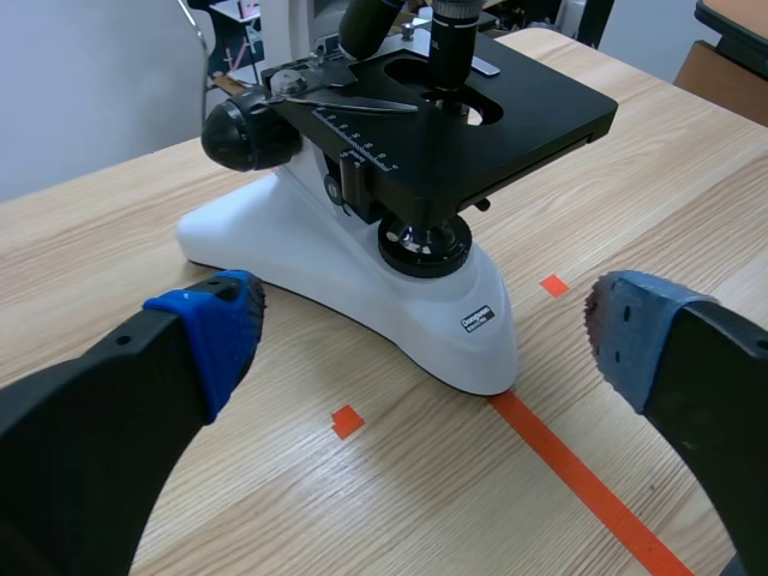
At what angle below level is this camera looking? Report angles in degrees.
49°
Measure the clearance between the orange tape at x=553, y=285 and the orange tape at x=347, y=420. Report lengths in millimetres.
198 mm
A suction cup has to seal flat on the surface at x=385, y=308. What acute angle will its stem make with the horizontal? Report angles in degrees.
9°
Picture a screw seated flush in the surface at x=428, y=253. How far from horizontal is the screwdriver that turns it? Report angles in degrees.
66°
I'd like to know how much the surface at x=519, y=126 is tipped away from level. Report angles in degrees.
2°
